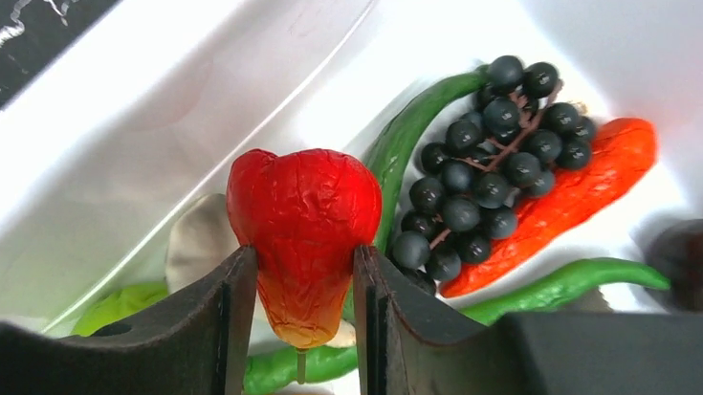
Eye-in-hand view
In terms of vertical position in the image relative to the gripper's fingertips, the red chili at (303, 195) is further up.
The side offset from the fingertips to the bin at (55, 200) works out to 5.3 cm left.
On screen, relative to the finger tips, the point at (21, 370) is lower.
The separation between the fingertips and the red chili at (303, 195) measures 2.7 cm.
